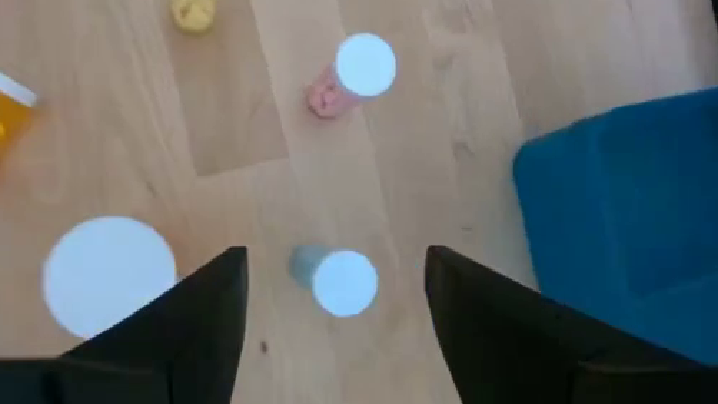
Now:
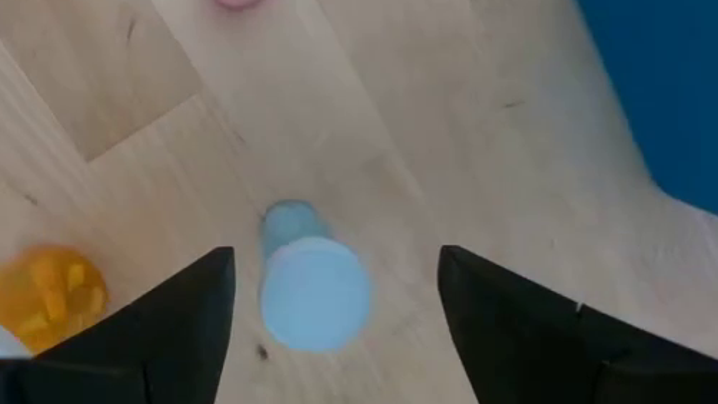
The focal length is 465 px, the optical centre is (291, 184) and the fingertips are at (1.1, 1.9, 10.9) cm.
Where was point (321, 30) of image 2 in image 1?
[365, 147]
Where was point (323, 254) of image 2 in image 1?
[354, 259]
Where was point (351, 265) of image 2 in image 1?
[368, 273]
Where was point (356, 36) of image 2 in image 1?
[387, 158]
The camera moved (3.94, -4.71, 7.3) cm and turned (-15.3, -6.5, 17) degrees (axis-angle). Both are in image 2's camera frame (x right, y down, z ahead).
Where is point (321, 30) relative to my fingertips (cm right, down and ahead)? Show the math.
Match in image 1: (365, 147)
Lens distortion: small
Without the rotation = (365, 147) rotated by (15.3, 6.5, -17) degrees = (392, -16)
Shift in x = 392 - 321 = 71 px
Pixels from centre = 392 - 291 = 101 px
Depth = (focal length * move right - pixels from centre * move ahead) / shift = (465 * 3.94 - 101 * 7.3) / 71 = (1832.1 - 737.3) / 71 = 1094.8 / 71 = 15.4 cm
Right of the camera = (x - centre x) * depth / focal length = (321 - 291) * 15.4 / 465 = 1.0 cm
Down from the camera = (y - centre y) * depth / focal length = (30 - 184) * 15.4 / 465 = -5.1 cm
From the fingertips = (right, down, depth) - fingertips = (1.0, -5.1, 15.4) - (1.1, 1.9, 10.9) = (-0.1, -7.0, 4.5) cm
Between the fingers? no
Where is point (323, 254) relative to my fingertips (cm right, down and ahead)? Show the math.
Match in image 1: (354, 259)
Lens distortion: small
Without the rotation = (354, 259) rotated by (15.3, 6.5, -17) degrees = (409, 106)
Shift in y = 106 - 254 = -148 px
Pixels from centre = 106 - 184 = -78 px
Depth = (focal length * move down - pixels from centre * move ahead) / shift = (465 * (-4.71) - (-78) * 7.3) / (-148) = (-2190.15 - (-569.4)) / (-148) = -1620.75 / (-148) = 11.0 cm
Right of the camera = (x - centre x) * depth / focal length = (323 - 291) * 11.0 / 465 = 0.8 cm
Down from the camera = (y - centre y) * depth / focal length = (254 - 184) * 11.0 / 465 = 1.7 cm
From the fingertips = (right, down, depth) - fingertips = (0.8, 1.7, 11.0) - (1.1, 1.9, 10.9) = (-0.3, -0.2, 0.1) cm
Between the fingers? yes
